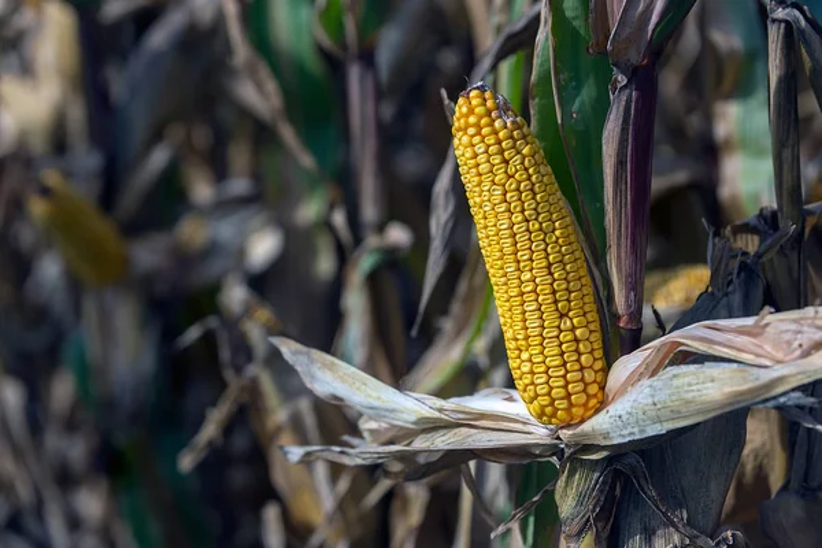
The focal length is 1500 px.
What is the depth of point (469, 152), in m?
0.776
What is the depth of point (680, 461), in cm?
83.5
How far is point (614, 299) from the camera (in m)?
0.831
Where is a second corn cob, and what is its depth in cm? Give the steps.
Location: (532, 259)
Endpoints: (477, 84), (578, 421)
Span in pixels = sqrt((578 - 477)^2 + (421 - 84)^2) = 352 px
Physical span: about 18.5 cm
Distance from the camera = focal length * physical span / span in pixels = 1500 * 18.5 / 352 = 78.8 cm
